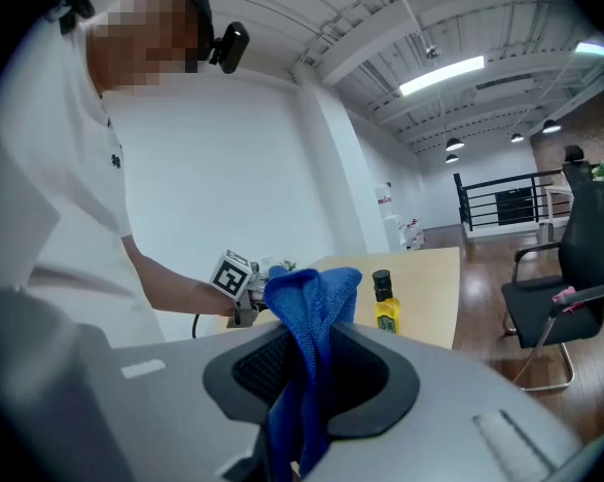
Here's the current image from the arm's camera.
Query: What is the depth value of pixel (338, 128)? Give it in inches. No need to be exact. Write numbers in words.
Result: Fifty-three inches.
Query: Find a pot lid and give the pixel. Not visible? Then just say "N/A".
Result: N/A
